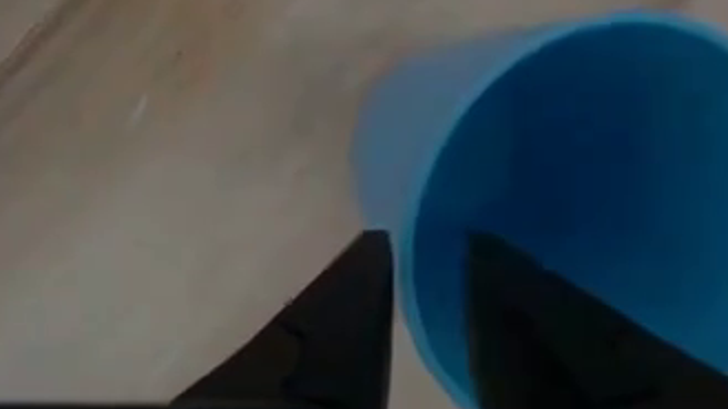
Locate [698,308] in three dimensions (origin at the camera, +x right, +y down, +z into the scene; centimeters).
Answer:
(6.8, 2.1, 14.7)

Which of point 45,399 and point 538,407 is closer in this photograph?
point 538,407

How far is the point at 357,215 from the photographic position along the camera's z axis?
0.229 meters

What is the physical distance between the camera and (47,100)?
20.0 cm

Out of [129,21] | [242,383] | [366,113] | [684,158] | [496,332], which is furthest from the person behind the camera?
[366,113]

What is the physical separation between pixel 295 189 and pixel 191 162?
3.2 cm

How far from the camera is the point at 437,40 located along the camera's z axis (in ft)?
0.720

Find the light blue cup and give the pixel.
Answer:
(607, 202)

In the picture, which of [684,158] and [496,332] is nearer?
[496,332]

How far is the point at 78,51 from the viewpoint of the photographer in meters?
0.199

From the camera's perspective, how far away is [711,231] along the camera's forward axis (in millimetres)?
151

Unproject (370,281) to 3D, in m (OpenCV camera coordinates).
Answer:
(0.001, 0.009, 0.085)

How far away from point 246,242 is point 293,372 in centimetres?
16.1

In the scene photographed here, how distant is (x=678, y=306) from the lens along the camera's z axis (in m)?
0.151

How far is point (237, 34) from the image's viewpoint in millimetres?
207

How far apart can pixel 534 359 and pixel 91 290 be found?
0.174 meters

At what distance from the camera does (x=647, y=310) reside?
6.17 inches

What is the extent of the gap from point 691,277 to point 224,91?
0.134 metres
